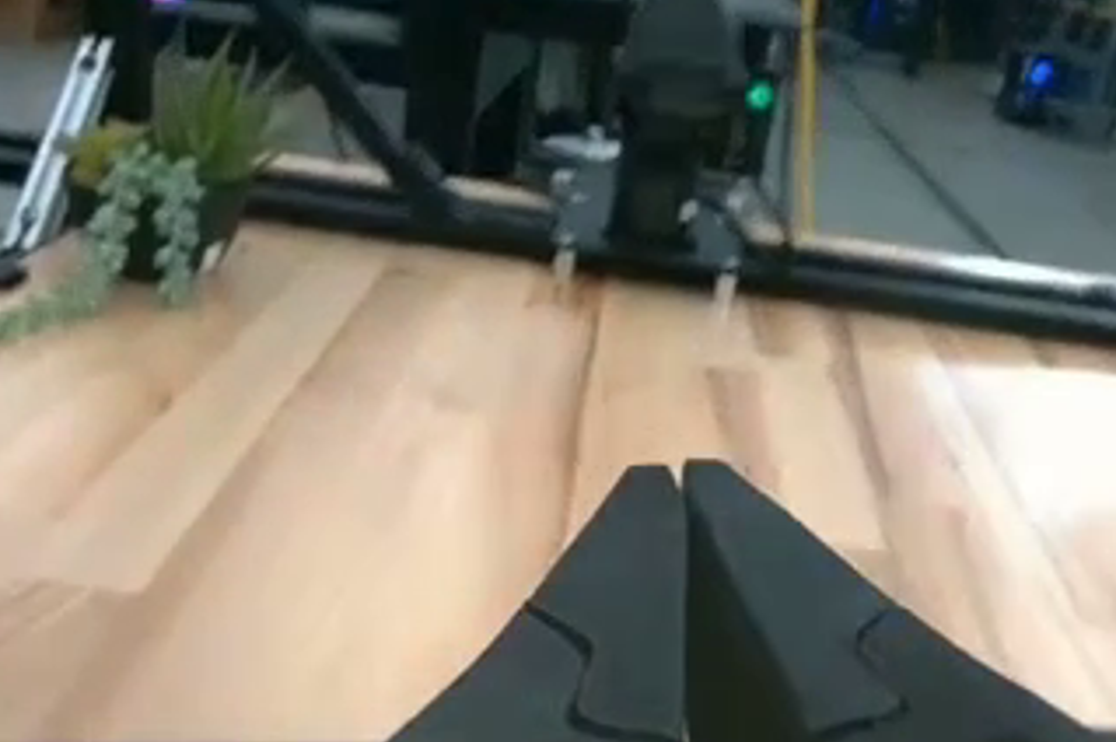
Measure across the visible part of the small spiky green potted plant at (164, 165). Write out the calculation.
Physical size ≈ 16.3 cm
Endpoints: (88, 315), (225, 47)
Apparent size = √((225 − 88)² + (315 − 47)²) = 301 px
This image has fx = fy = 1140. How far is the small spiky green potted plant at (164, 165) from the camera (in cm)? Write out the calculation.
Depth = focal length × physical size / apparent size = 1140 × 16.3 / 301 = 61.7 cm
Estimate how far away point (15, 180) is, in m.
0.774
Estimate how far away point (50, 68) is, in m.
5.026
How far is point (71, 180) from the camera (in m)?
0.632
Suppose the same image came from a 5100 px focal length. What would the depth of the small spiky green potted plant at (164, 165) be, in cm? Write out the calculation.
Depth = focal length × physical size / apparent size = 5100 × 16.3 / 301 = 276.2 cm
